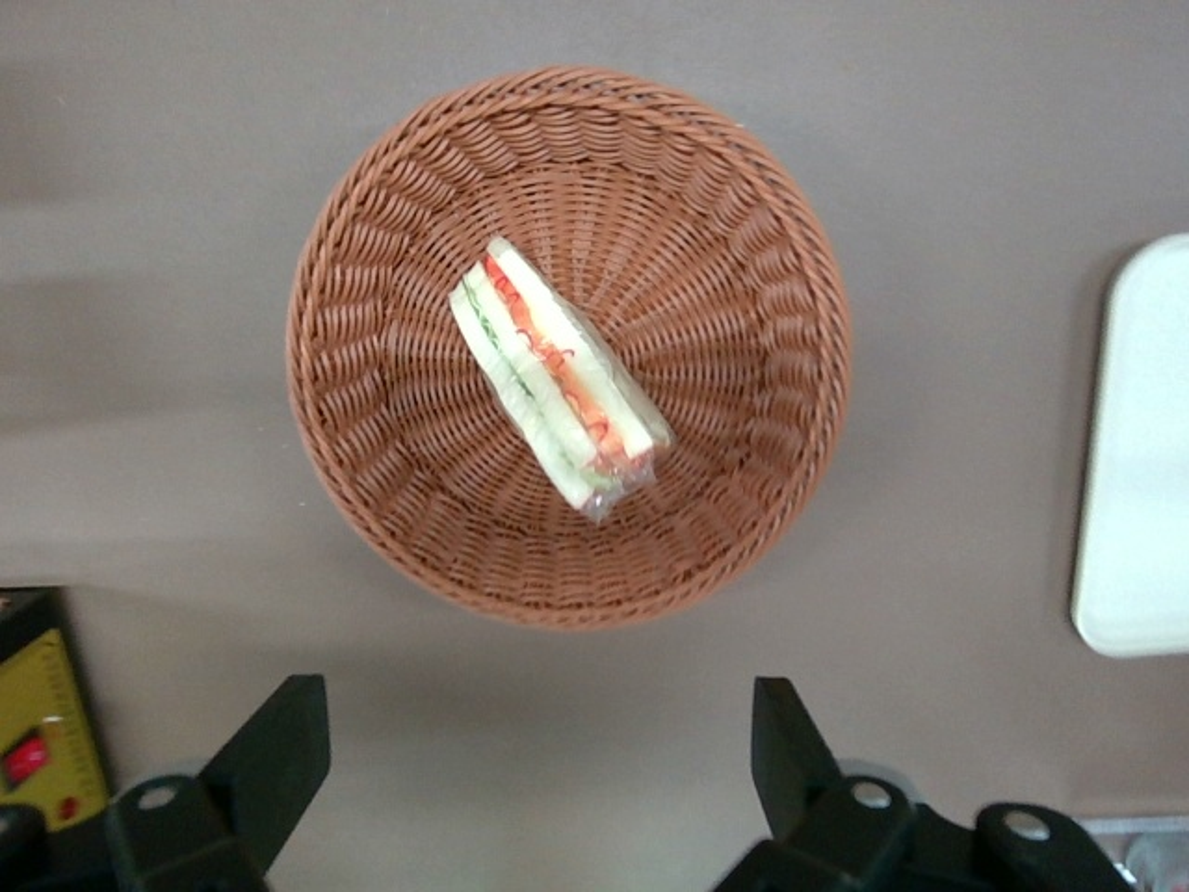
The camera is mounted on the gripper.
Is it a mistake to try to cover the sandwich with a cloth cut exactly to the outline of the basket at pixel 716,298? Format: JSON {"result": "no"}
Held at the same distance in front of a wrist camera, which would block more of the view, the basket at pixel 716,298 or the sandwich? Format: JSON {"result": "the basket"}
